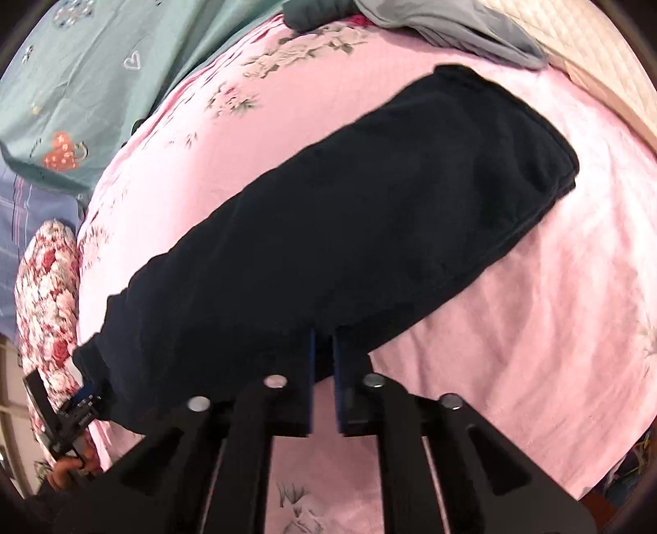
the spot at (209, 314) camera distance (cm) = 15
the spot at (531, 280) camera distance (cm) = 9
nearer to lens (the spot at (327, 353) / the spot at (353, 354)) = spot at (353, 354)
the spot at (412, 308) depth value (cm) = 11
the spot at (209, 314) to the spot at (469, 278) straight line (cm) = 15
the spot at (194, 127)/the spot at (469, 278) closer to camera = spot at (469, 278)
the spot at (194, 127) ↔ the spot at (327, 353) distance (cm) = 39
